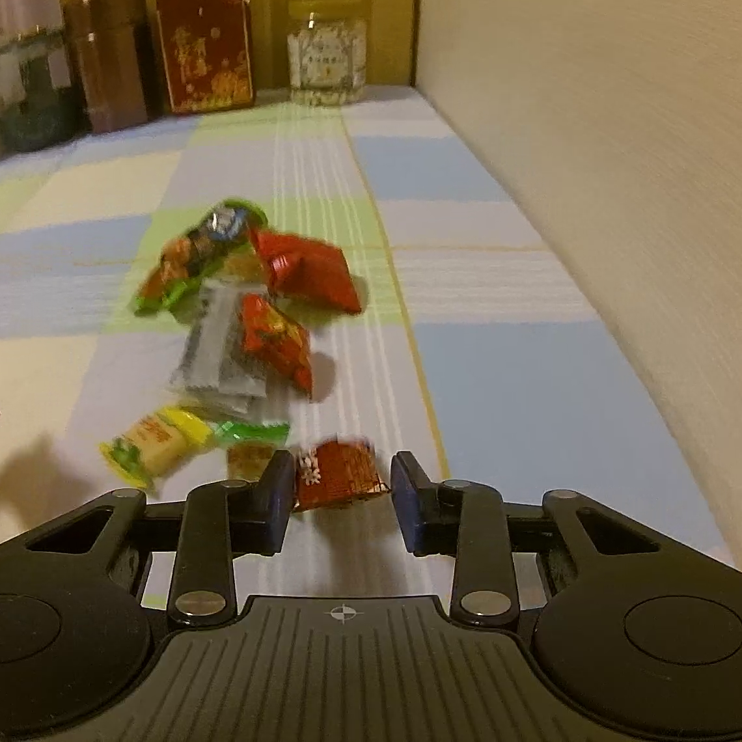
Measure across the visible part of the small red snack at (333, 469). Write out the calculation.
True size ≈ 2.6 cm
Edge pixels: (325, 440), (343, 506)
Size in the image = √((343 - 325)² + (506 - 440)²) = 68 px
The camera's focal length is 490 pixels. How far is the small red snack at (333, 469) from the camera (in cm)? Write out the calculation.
Distance = focal length × true size / size in the image = 490 × 2.6 / 68 = 18.7 cm
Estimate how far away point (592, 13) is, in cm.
21.4
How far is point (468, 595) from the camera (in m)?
0.06
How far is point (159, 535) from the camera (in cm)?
8.5
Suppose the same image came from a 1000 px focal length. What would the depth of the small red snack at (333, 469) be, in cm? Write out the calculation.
Distance = focal length × true size / size in the image = 1000 × 2.6 / 68 = 38.2 cm
